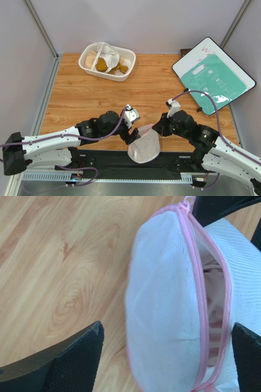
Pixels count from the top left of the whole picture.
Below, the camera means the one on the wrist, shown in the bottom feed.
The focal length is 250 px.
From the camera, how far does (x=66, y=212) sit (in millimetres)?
329

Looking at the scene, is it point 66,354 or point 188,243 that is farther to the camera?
point 188,243

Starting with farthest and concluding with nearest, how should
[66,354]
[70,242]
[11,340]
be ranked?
[70,242]
[11,340]
[66,354]

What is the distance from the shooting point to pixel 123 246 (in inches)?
12.46

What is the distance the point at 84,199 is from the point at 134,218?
70 mm

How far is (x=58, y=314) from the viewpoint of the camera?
301mm

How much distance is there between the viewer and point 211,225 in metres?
0.164

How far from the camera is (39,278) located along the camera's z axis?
311mm

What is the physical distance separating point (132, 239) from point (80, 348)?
0.226 meters

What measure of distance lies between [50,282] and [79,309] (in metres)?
0.048

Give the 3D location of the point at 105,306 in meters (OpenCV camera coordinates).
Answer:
(-0.028, 0.015, 0.300)

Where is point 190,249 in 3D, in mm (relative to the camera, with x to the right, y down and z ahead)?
(36, -26, 141)

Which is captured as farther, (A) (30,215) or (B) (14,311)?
(A) (30,215)

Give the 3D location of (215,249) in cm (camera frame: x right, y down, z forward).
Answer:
(4.9, -2.6, 13.8)

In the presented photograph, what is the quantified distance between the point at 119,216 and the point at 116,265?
6.7 cm

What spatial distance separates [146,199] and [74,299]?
0.526 ft

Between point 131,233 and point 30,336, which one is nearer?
point 30,336

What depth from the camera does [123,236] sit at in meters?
0.319

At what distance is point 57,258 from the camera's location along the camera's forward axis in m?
0.316

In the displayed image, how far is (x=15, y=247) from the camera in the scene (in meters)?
0.320

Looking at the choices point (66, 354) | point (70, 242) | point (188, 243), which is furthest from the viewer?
point (70, 242)

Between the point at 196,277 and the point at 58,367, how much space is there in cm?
8.4

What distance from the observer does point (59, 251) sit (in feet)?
1.042
